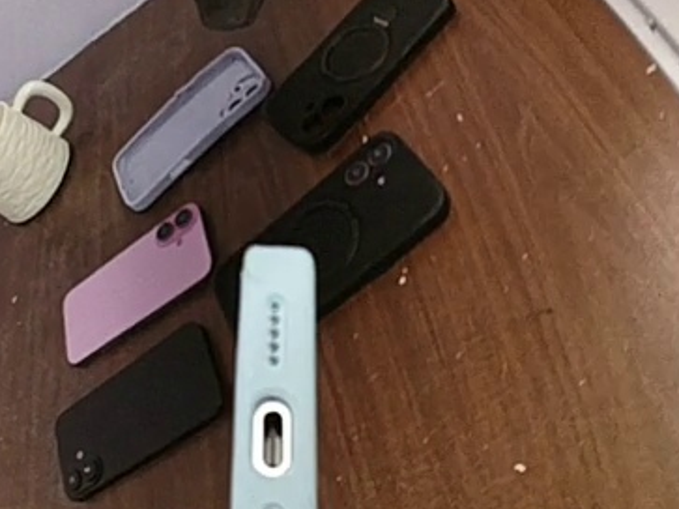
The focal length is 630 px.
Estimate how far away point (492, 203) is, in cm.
32.8
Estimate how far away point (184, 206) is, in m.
0.456
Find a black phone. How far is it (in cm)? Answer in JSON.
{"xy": [373, 45], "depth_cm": 41.7}
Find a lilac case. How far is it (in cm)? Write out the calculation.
Position in the image: (231, 87)
Edge pixels: (119, 190), (256, 62)
Apparent span = √((256 - 119)² + (190 - 62)²) = 187 px
Physical span ≈ 15.5 cm
Depth = focal length × physical span / apparent span = 630 × 15.5 / 187 = 52.2 cm
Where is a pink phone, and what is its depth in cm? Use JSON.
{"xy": [169, 261], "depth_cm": 44.2}
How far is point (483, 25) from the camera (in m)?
0.385
